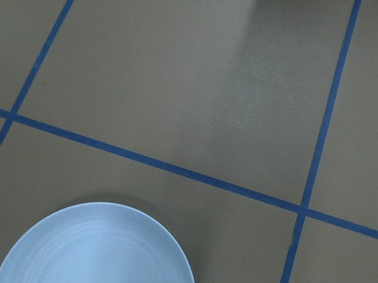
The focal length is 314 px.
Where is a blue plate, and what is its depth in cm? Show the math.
Position in the image: (88, 271)
Edges: (2, 264), (188, 264)
Span in the image = 188 - 2 = 186 px
Physical span ≈ 20.8 cm
Distance from the camera = focal length * physical span / span in the image = 314 * 20.8 / 186 = 35.1 cm
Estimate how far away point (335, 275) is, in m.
0.38
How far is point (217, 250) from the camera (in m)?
0.39
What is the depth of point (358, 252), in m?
0.39
